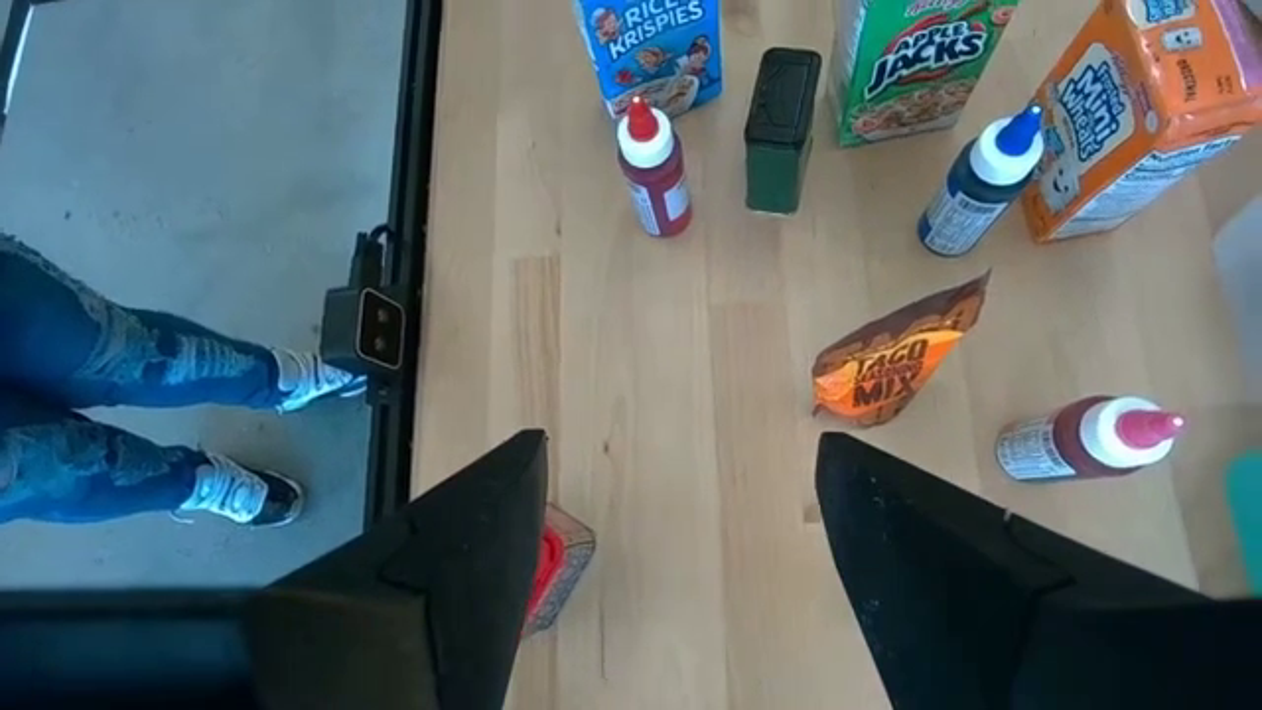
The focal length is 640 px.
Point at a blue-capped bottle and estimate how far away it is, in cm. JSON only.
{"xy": [992, 168], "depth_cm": 29.3}
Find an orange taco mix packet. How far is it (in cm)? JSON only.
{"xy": [874, 367], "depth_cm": 29.9}
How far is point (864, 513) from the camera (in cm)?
8.8
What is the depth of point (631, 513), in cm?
37.2
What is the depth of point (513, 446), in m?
0.097
